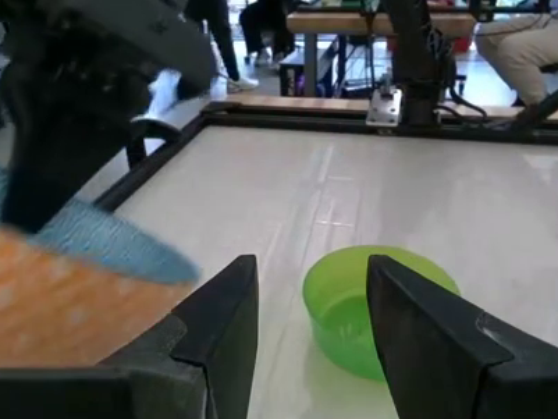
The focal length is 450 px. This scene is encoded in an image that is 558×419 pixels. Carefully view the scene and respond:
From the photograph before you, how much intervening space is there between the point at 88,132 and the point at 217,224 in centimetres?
32.6

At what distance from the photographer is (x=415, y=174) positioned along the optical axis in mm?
612

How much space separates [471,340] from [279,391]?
0.948 feet

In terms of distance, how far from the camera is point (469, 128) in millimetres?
703

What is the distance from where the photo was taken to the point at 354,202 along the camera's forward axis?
0.555 m

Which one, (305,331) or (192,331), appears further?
(305,331)

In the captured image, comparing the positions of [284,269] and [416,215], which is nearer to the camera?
[284,269]

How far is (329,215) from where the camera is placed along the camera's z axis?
1.742 feet

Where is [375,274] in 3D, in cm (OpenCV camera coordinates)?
(2.1, 1.4, 10.0)

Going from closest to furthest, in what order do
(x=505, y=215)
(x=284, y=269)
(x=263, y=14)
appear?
(x=284, y=269) → (x=505, y=215) → (x=263, y=14)

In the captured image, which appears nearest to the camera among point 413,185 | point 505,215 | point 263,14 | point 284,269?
point 284,269

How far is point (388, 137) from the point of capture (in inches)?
28.74

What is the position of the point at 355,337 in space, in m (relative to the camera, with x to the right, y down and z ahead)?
(0.062, 0.104, 0.369)

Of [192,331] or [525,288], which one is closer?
[192,331]

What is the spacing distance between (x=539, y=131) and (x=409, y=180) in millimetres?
259

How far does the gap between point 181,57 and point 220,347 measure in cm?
13.0

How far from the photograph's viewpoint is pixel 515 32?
1.955m

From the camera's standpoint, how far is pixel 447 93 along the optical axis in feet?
2.466

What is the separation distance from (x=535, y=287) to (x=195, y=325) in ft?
1.404

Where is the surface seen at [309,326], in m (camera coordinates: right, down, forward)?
(0.026, 0.098, 0.383)

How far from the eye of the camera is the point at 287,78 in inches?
107.05

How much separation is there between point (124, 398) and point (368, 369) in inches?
12.48

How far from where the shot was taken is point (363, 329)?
0.376 metres
